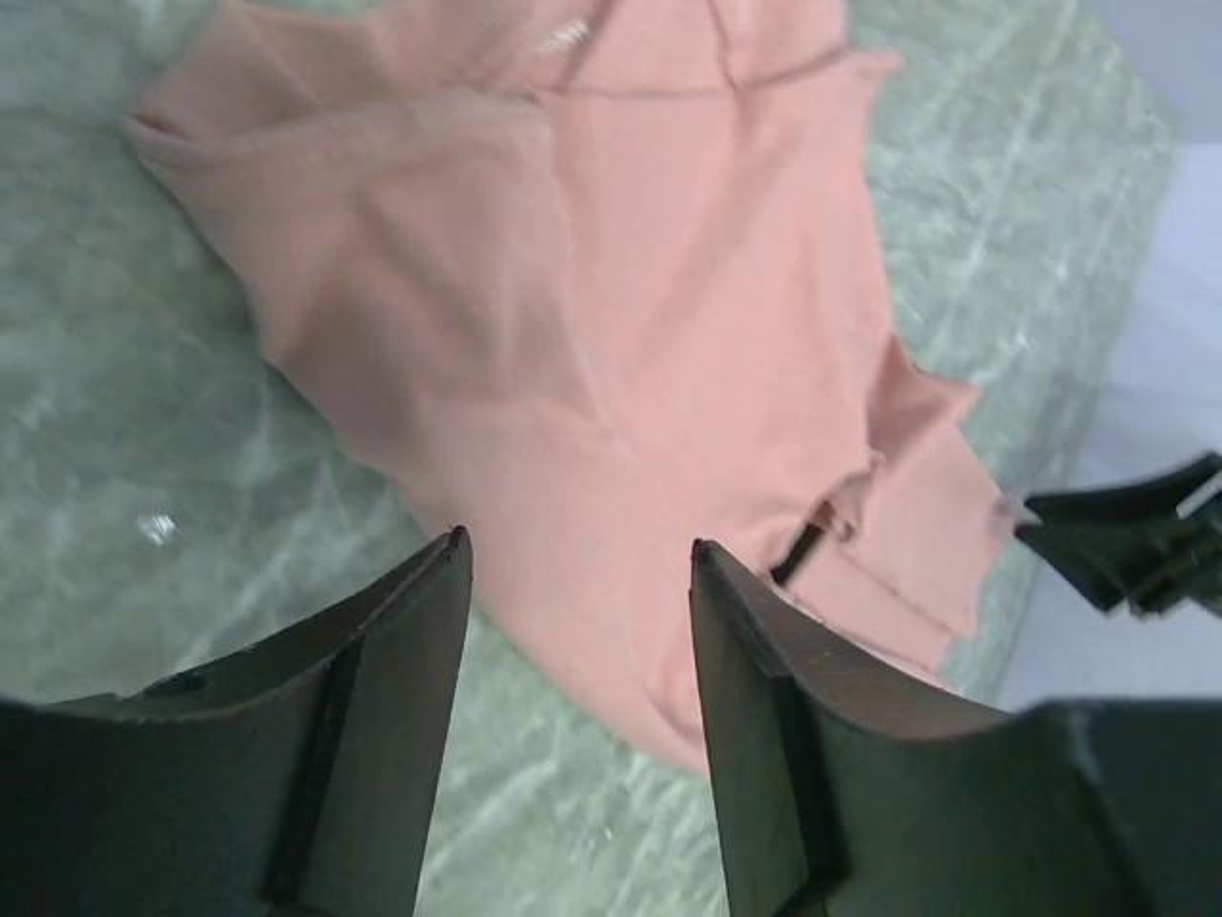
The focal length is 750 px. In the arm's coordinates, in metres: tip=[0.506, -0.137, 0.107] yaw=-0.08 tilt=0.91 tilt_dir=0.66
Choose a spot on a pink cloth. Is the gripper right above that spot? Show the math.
Pink cloth: pixel (566, 277)
Where the gripper would land: (387, 459)
Gap right in the image ~ 0.048 m
Gap up in the image ~ 0.047 m
Image right, in the arm's axes = (cos(yaw), sin(yaw)) = (cos(-0.08), sin(-0.08)) = (0.997, -0.080)
Image up, in the arm's axes = (-sin(yaw), cos(yaw)) = (0.080, 0.997)
Move = gap right * image right + gap up * image up = 0.048 * (0.997, -0.080) + 0.047 * (0.080, 0.997) = (0.052, 0.043) m
New position = tip + move = (0.506, -0.137) + (0.052, 0.043) = (0.558, -0.094) m
Length of the move = sqrt(0.052**2 + 0.043**2) = 0.067 m
Lined up (within 0.02 m)? 0.067 >= 0.02, so no
